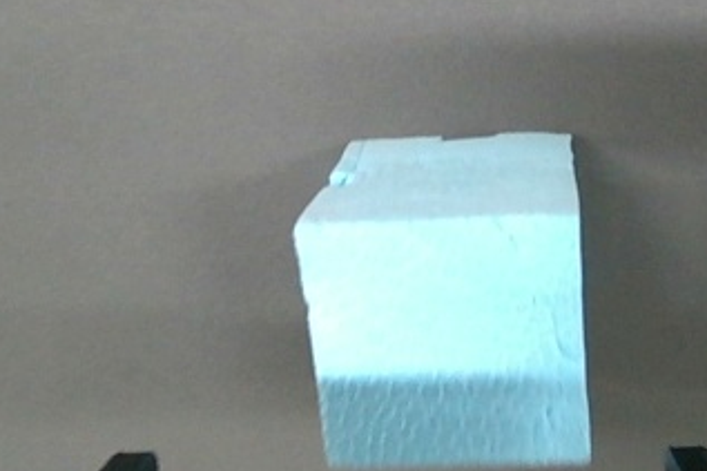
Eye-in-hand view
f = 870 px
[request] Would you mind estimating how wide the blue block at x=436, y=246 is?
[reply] 54 millimeters
